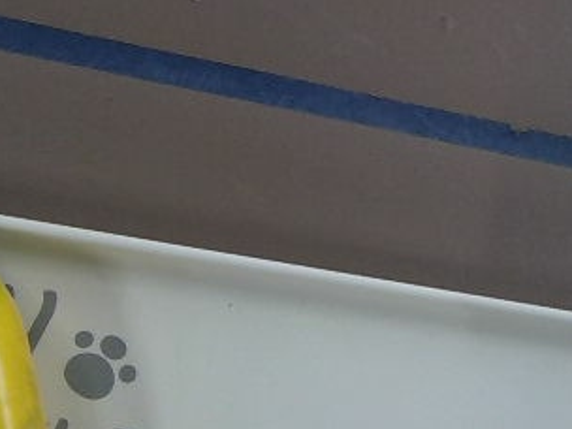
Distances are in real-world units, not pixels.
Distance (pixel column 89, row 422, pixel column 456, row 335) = 111 mm
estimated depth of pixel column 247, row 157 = 267 mm
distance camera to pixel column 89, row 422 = 261 mm
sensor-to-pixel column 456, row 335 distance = 271 mm
